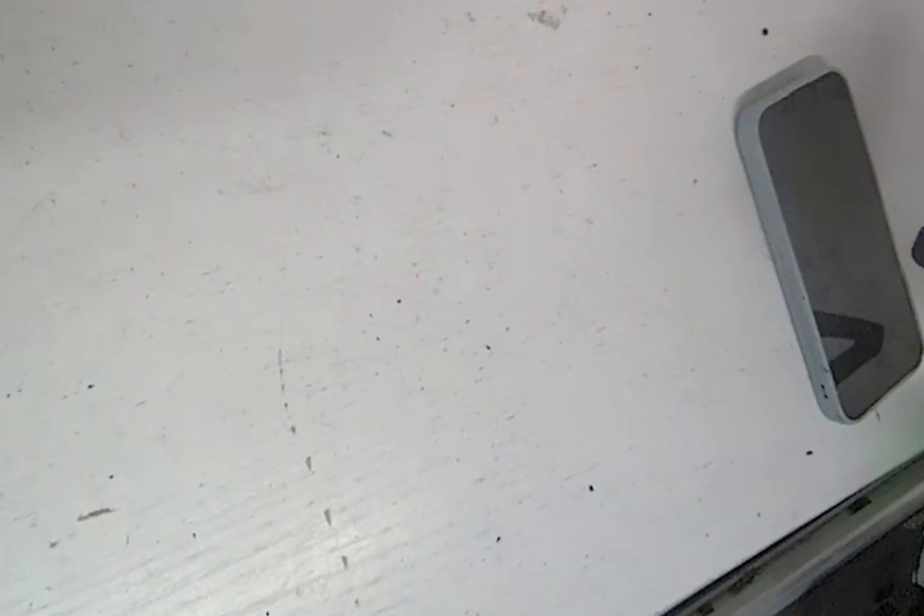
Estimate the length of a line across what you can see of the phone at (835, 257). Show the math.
Actual span: about 15.6 cm
Opposite edges: (781, 73), (878, 402)
Span in the image = sqrt((878 - 781)^2 + (402 - 73)^2) = 343 px
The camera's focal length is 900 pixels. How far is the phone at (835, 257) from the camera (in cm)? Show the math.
Distance from the camera = focal length * actual span / span in the image = 900 * 15.6 / 343 = 40.9 cm
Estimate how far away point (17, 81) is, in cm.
26.7
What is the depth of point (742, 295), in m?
0.41
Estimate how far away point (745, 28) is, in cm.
42.0
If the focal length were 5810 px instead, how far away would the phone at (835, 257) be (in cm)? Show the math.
Distance from the camera = focal length * actual span / span in the image = 5810 * 15.6 / 343 = 264.2 cm
